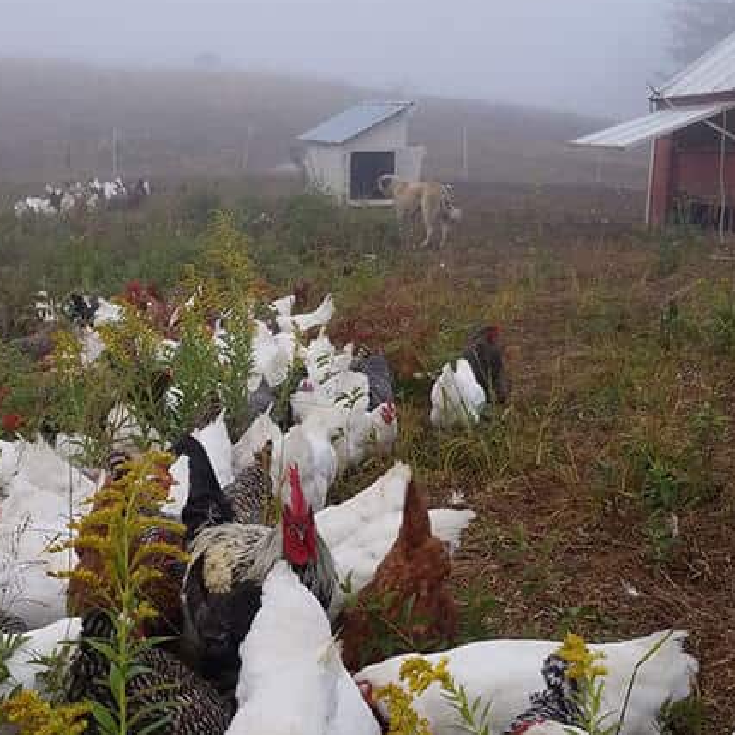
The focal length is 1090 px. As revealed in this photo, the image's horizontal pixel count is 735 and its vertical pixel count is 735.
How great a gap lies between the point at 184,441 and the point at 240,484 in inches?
12.0

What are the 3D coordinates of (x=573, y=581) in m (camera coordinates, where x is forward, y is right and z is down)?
(4.40, 0.81, 0.85)

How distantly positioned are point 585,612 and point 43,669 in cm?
207

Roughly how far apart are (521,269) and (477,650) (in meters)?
10.2

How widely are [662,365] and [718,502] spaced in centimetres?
231

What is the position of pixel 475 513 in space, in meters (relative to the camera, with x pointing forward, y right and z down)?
(5.09, 0.49, 0.67)

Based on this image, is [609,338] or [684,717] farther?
[609,338]

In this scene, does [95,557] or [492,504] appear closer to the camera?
[95,557]

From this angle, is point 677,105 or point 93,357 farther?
point 677,105

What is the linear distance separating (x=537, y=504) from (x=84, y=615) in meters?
2.62

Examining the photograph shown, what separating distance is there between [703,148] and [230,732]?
2083 centimetres

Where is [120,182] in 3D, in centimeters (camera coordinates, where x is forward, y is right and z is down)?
(2702, -618, -464)

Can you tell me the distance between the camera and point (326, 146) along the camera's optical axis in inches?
1025

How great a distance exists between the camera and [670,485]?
489cm

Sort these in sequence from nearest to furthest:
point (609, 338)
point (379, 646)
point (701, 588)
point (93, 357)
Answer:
point (379, 646) → point (701, 588) → point (93, 357) → point (609, 338)

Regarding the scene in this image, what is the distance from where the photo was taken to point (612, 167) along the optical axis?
4648 centimetres

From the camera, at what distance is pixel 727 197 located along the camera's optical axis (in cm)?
2078

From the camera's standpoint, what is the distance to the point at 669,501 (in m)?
4.87

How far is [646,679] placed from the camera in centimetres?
310

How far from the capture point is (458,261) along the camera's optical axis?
14849 mm

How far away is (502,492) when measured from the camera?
5.37 meters

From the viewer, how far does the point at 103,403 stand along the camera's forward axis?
5.11 meters

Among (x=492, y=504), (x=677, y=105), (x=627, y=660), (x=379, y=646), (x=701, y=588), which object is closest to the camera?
(x=627, y=660)
